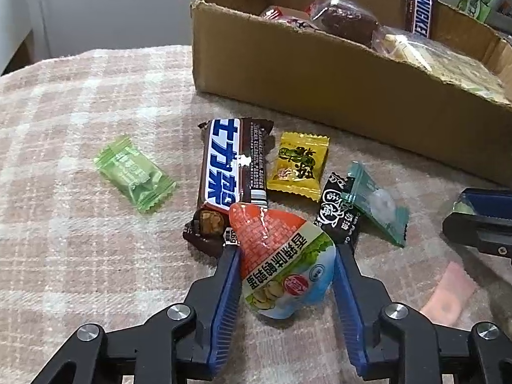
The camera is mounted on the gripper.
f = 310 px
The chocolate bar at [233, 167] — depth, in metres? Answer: In camera coordinates, the chocolate bar at [233, 167] has a depth of 0.14m.
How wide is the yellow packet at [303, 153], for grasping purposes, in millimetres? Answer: The real width of the yellow packet at [303, 153] is roughly 25mm.
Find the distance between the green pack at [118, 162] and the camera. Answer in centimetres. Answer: The range from the camera to the green pack at [118, 162] is 15cm.
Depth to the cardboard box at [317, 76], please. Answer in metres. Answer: From where the picture was taken, the cardboard box at [317, 76] is about 0.16m away.
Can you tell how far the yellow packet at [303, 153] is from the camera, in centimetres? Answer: The depth of the yellow packet at [303, 153] is 17cm.
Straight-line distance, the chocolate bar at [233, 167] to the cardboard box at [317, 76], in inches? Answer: The segment joining the chocolate bar at [233, 167] and the cardboard box at [317, 76] has a length of 3in.
